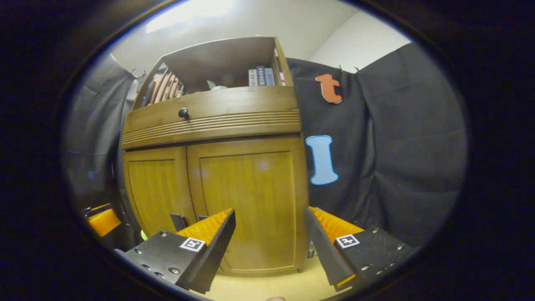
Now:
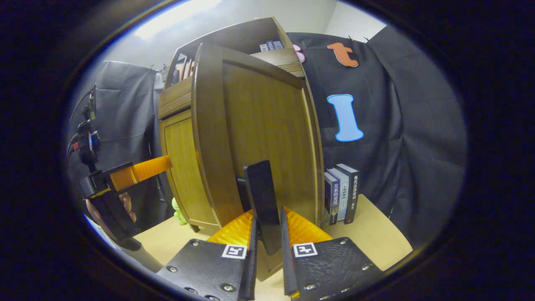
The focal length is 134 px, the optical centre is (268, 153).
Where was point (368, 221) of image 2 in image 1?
hidden
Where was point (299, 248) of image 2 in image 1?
on the gripper
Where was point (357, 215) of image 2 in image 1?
hidden
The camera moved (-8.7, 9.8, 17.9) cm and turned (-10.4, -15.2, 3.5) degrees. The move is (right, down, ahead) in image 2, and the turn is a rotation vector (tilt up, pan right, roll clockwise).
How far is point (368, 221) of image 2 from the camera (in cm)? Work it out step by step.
Same point in image 1: hidden, so can't triangulate
Depth by eye ≈ 26.6 cm
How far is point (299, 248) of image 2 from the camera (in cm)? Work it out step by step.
Same point in image 1: it moves with the camera, so can't triangulate
Depth by eye ≈ 6.0 cm
